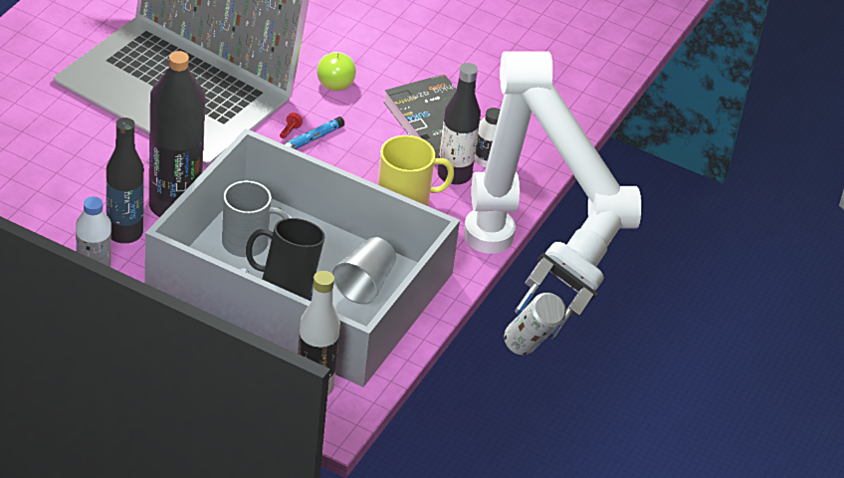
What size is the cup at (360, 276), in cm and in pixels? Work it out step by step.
True size: about 11.2 cm
Edge pixels: (342, 295), (392, 245)
Apparent size = sqrt((392 - 342)^2 + (295 - 245)^2) = 71 px
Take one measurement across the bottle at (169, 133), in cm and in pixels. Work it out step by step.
True size: about 8.6 cm
Edge pixels: (149, 133), (203, 135)
Apparent size = sqrt((203 - 149)^2 + (135 - 133)^2) = 54 px
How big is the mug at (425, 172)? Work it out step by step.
True size: about 13.0 cm
Edge pixels: (380, 153), (450, 183)
Apparent size = sqrt((450 - 380)^2 + (183 - 153)^2) = 76 px
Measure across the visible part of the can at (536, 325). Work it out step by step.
True size: about 5.1 cm
Edge pixels: (522, 311), (547, 336)
Apparent size = sqrt((547 - 522)^2 + (336 - 311)^2) = 35 px
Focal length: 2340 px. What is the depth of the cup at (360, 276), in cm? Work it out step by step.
Depth = focal length * true size / apparent size = 2340 * 11.2 / 71 = 369.1 cm
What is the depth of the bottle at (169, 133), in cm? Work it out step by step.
Depth = focal length * true size / apparent size = 2340 * 8.6 / 54 = 372.7 cm
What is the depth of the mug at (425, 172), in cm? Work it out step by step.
Depth = focal length * true size / apparent size = 2340 * 13.0 / 76 = 400.3 cm
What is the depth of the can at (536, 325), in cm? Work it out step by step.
Depth = focal length * true size / apparent size = 2340 * 5.1 / 35 = 341.0 cm
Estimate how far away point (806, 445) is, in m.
4.651
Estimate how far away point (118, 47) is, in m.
4.146
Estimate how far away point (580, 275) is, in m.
3.494
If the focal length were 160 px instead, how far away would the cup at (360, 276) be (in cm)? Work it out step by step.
Depth = focal length * true size / apparent size = 160 * 11.2 / 71 = 25.2 cm
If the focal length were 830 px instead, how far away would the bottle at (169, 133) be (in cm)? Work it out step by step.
Depth = focal length * true size / apparent size = 830 * 8.6 / 54 = 132.2 cm
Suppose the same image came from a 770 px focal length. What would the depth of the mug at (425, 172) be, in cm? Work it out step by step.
Depth = focal length * true size / apparent size = 770 * 13.0 / 76 = 131.7 cm
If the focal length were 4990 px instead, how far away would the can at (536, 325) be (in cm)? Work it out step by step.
Depth = focal length * true size / apparent size = 4990 * 5.1 / 35 = 727.1 cm
